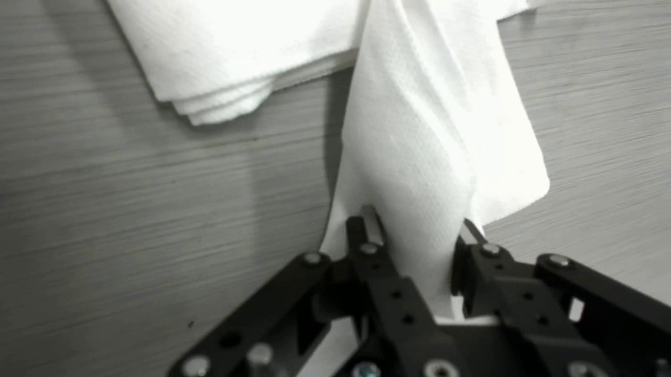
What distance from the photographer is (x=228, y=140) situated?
5.91 inches

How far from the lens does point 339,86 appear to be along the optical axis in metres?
0.160

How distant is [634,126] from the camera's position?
242mm

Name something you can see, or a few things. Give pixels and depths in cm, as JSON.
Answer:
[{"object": "white-and-blue towel", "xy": [409, 120], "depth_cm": 13.7}]

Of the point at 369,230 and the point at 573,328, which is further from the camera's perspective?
the point at 369,230

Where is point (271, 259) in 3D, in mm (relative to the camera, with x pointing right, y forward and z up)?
(-30, 174, -32)

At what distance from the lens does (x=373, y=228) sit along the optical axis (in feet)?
0.482

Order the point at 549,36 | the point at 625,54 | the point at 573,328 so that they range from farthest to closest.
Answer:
the point at 625,54
the point at 549,36
the point at 573,328

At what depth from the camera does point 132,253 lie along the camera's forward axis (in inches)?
5.93

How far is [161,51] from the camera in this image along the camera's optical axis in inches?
4.68

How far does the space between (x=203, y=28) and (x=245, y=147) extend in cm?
4.8

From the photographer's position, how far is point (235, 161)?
154mm

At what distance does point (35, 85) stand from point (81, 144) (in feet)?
0.071

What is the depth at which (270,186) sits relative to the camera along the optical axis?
0.533 ft

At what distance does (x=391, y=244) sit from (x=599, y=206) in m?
0.186

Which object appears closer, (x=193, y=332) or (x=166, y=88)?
(x=166, y=88)

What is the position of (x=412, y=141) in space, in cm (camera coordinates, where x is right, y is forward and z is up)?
(2.6, 13.7, 1.7)

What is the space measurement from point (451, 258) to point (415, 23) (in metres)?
0.088
